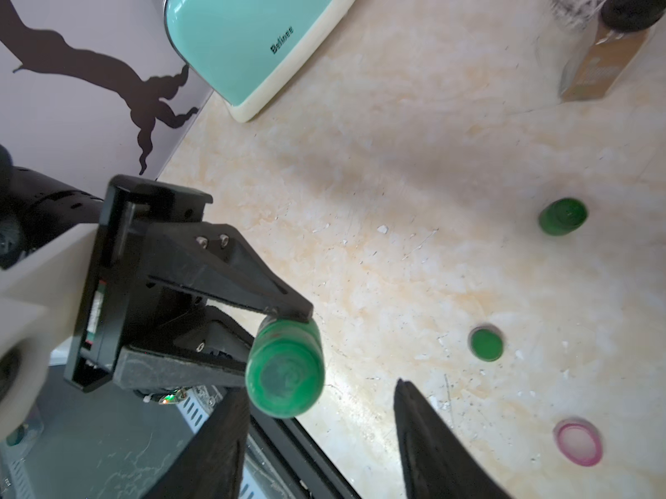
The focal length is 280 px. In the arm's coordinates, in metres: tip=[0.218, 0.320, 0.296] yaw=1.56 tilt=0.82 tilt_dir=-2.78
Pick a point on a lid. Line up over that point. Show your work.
Lid: at (284, 374)
Where the gripper would land: (402, 350)
Offset right in the image ≈ -0.022 m
Offset up in the image ≈ 0.005 m, ignoring height (the point only appears below the landing spot because of the viewpoint)
Image right, in the arm's axes = (cos(yaw), sin(yaw)) = (cos(1.56), sin(1.56)) = (0.011, 1.000)
Image up, in the arm's axes = (-sin(yaw), cos(yaw)) = (-1.000, 0.011)
Move = offset right × image right + offset up × image up = -0.022 × (0.011, 1.000) + 0.005 × (-1.000, 0.011) = (-0.005, -0.022) m
Target = tip + move = (0.218, 0.320) + (-0.005, -0.022) = (0.213, 0.298) m
Distance to move = √((-0.005)² + (-0.022)²) = 0.023 m
Already lined up (within 0.02 m)? 0.023 ≥ 0.02, so no
